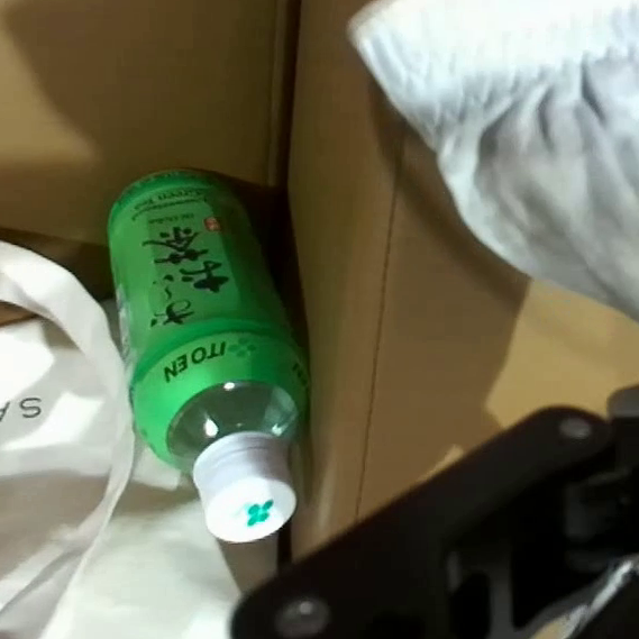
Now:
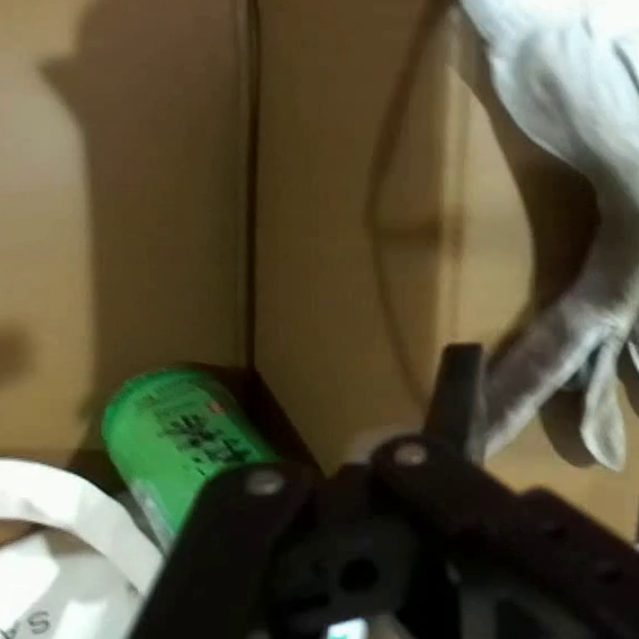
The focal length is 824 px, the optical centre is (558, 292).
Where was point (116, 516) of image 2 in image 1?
[96, 318]
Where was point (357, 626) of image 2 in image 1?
[288, 497]
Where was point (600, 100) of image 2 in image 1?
out of view
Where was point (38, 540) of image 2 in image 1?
[34, 327]
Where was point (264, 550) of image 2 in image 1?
on the gripper
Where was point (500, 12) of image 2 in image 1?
out of view
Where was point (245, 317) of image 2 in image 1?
[275, 130]
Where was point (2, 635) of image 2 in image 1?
out of view
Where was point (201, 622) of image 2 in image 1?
on the gripper
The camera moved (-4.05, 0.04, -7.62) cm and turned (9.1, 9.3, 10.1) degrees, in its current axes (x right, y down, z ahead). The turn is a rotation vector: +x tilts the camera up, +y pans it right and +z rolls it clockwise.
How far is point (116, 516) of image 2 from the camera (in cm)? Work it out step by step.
Match in image 1: (96, 318)
Lens distortion: small
Corrected for the turn = (96, 318) rotated by (-9.1, -9.3, -10.1) degrees = (-89, 568)
Shift in x = -89 - 116 = -205 px
Pixels from centre = -89 - 558 = -647 px
Depth = (focal length * move right - pixels from centre * move ahead) / shift = (824 * (-4.05) - (-647) * (-7.62)) / (-205) = (-3337.2 - 4930.14) / (-205) = -8267.34 / (-205) = 40.3 cm
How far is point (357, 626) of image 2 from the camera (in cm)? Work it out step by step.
Match in image 1: (288, 497)
Lens distortion: small
Corrected for the turn = (288, 497) rotated by (-9.1, -9.3, -10.1) degrees = (167, 727)
Shift in x = 167 - 357 = -190 px
Pixels from centre = 167 - 558 = -391 px
Depth = (focal length * move right - pixels from centre * move ahead) / shift = (824 * (-4.05) - (-391) * (-7.62)) / (-190) = (-3337.2 - 2979.42) / (-190) = -6316.62 / (-190) = 33.2 cm
